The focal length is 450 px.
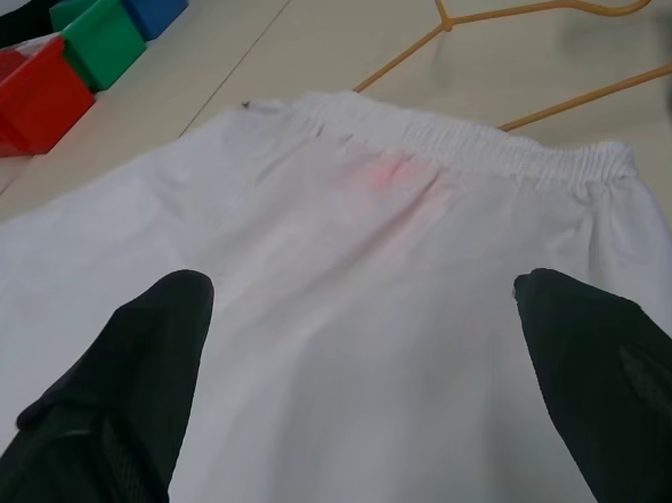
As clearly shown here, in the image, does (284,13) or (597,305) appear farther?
(284,13)

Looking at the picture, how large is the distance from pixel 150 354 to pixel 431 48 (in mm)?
353

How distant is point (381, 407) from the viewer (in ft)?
0.579

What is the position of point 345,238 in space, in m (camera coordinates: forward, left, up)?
(0.239, -0.005, 0.007)

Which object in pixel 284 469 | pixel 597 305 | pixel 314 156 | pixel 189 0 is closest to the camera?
pixel 597 305

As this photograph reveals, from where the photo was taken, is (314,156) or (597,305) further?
(314,156)

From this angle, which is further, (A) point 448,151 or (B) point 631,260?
(A) point 448,151

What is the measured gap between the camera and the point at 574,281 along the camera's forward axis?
9.0cm

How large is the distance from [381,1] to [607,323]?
0.456 meters

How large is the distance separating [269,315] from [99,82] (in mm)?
480

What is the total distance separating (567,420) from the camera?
7.9 cm

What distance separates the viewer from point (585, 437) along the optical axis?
0.074 meters

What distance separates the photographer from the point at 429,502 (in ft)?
0.491

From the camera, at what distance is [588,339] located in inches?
2.85

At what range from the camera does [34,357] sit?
253mm

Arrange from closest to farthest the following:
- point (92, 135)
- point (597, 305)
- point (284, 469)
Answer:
point (597, 305) < point (284, 469) < point (92, 135)

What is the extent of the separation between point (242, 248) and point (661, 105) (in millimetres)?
244

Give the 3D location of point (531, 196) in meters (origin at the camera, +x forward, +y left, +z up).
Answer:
(0.220, -0.095, 0.027)

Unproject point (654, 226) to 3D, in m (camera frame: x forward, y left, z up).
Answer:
(0.186, -0.132, 0.010)

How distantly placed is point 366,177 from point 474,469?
16.6 cm

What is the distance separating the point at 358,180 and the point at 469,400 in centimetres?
14.2

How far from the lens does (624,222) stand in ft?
0.627

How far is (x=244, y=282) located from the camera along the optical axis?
23.9 centimetres
